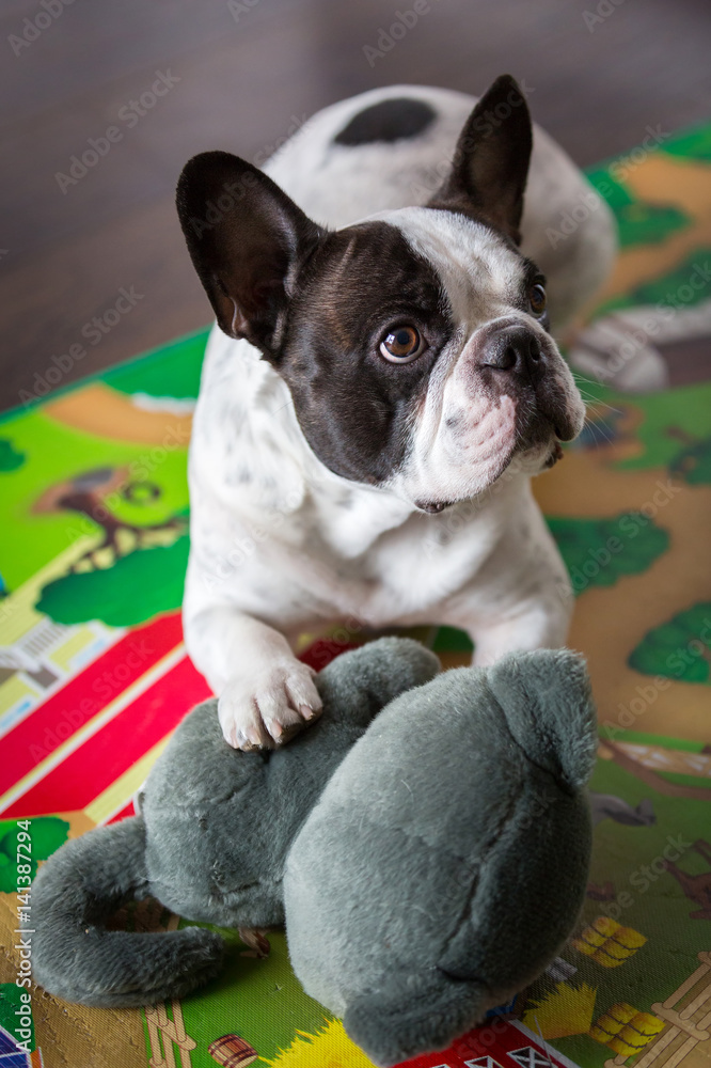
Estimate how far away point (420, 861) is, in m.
0.915
